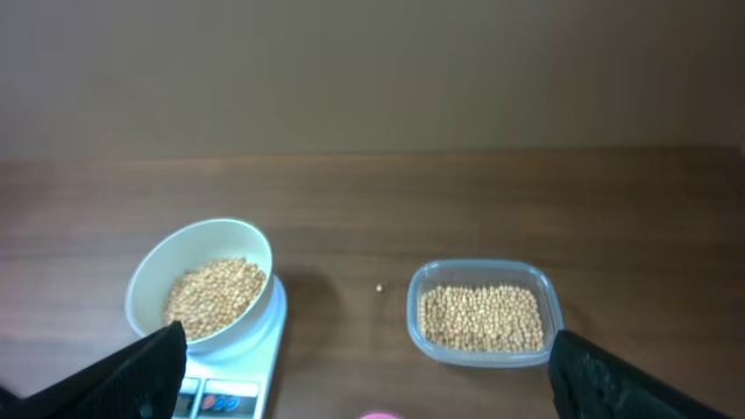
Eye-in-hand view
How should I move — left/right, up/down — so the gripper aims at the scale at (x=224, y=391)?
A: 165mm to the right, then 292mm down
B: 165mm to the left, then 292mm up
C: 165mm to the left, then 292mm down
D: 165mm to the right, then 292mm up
C: 165mm to the left, then 292mm down

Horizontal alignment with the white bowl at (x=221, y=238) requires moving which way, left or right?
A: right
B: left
B: left

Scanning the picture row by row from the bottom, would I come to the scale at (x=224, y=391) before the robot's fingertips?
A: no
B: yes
B: yes

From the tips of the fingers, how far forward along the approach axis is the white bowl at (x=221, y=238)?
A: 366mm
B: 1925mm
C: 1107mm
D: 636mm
A: 366mm

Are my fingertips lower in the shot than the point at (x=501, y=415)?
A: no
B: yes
A: no

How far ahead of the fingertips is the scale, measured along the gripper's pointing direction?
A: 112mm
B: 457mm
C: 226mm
C: 226mm

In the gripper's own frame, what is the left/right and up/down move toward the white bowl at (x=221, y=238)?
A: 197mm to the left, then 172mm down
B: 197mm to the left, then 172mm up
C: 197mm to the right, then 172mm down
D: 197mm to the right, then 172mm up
A: 197mm to the left, then 172mm down

